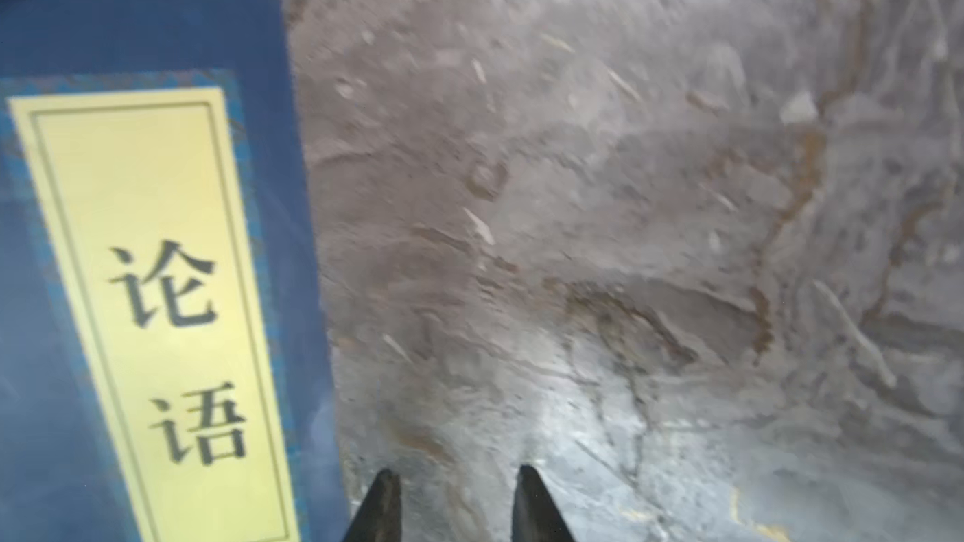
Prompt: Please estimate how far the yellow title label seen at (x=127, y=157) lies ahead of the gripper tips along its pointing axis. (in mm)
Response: 13 millimeters

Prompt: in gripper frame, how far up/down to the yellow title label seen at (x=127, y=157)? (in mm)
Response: 63 millimeters up

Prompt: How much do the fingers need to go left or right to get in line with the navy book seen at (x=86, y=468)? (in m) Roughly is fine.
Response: 0.07 meters to the left

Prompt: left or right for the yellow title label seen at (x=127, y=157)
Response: Left

